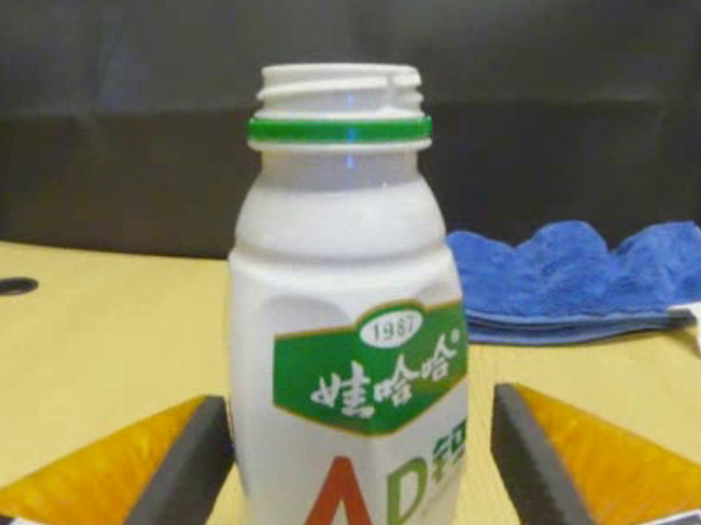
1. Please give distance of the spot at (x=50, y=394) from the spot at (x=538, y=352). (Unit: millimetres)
340
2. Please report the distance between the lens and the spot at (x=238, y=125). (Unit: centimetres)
56.0
